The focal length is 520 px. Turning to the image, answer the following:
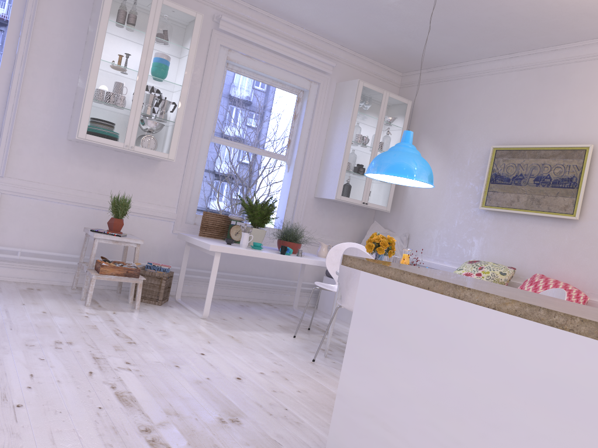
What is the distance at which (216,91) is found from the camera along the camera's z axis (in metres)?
5.11

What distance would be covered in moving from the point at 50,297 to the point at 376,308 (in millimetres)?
2942

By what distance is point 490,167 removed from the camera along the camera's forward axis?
16.5 feet

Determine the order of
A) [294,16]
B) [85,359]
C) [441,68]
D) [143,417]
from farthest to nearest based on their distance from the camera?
[441,68]
[294,16]
[85,359]
[143,417]

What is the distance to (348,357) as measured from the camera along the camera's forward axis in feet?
6.75

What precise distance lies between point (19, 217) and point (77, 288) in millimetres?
750

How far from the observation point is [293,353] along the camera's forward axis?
372cm

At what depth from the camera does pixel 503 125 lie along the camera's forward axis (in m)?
5.06

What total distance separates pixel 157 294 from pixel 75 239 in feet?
2.90

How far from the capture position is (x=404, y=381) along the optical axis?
1.80 m

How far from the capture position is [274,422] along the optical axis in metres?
2.42

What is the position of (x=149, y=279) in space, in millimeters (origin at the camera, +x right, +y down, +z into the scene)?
(-1277, 471, 4416)

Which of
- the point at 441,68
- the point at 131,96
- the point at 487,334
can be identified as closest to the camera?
the point at 487,334

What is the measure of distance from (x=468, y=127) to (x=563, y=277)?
1.86 meters

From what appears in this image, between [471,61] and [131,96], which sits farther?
[471,61]

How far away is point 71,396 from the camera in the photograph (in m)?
2.26

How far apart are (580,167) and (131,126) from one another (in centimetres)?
374

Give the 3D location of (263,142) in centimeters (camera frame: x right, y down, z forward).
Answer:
(-39, -88, 558)

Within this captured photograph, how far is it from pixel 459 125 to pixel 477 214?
1033 mm

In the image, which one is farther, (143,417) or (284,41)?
(284,41)

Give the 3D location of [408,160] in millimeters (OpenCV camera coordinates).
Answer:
(830, -485, 3927)

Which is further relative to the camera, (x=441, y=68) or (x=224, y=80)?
(x=441, y=68)

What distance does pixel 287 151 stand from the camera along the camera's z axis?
5.75 metres
